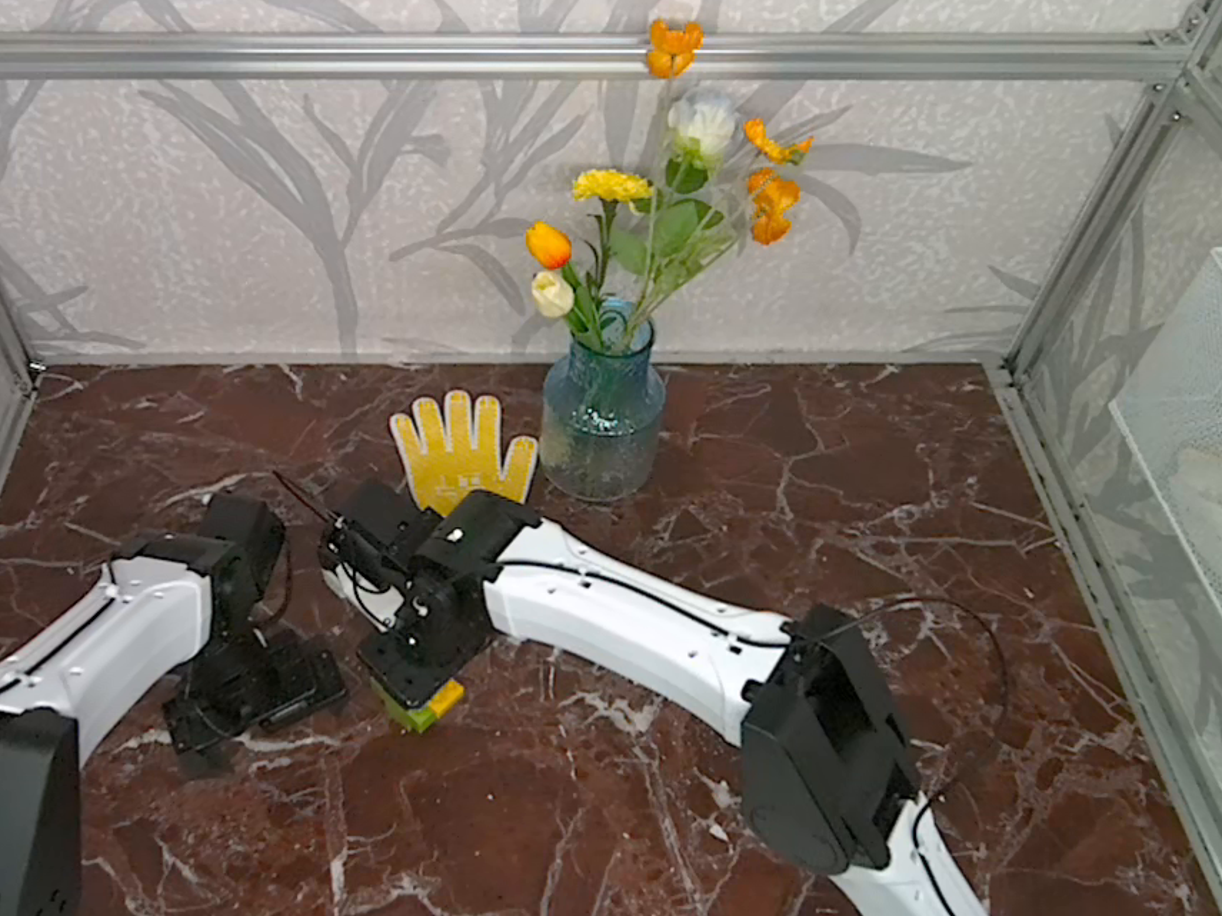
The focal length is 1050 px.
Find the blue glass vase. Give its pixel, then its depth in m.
(605, 397), 1.056 m
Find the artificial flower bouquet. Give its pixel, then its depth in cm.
(651, 243), 96.8 cm
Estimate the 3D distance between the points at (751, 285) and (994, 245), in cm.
26.3
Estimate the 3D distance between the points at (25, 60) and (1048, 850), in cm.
112.4
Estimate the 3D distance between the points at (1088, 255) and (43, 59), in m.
1.067
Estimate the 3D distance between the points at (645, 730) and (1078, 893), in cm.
36.4
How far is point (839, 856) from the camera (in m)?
0.559
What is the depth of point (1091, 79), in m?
1.009
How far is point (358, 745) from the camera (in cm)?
93.7
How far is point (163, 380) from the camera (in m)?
1.229
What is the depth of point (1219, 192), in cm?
96.7
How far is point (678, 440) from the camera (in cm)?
116.3
